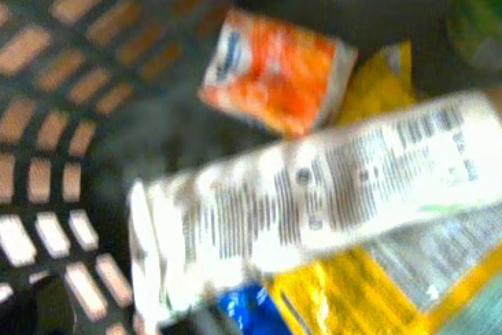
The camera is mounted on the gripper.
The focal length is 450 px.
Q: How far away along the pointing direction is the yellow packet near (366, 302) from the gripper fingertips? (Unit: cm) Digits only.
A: 8.2
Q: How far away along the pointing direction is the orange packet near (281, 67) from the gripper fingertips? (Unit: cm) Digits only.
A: 14.7
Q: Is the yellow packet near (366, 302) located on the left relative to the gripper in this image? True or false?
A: False.
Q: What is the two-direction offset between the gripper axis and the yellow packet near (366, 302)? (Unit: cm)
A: right by 3.5 / down by 8.7
